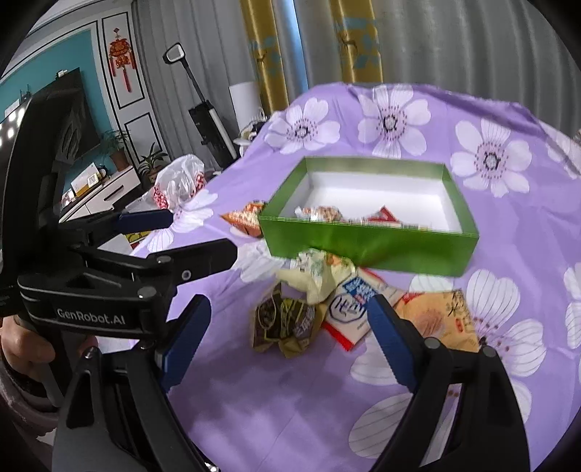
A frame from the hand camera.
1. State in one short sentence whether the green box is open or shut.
The green box is open at the top.
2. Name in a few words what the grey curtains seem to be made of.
Woven fabric
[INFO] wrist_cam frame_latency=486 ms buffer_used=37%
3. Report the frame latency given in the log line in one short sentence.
The frame latency is 486 ms.
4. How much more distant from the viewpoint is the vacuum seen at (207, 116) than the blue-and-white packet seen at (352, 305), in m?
0.968
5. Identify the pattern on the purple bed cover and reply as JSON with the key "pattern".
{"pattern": "large white flowers"}
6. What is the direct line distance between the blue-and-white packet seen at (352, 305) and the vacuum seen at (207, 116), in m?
1.408
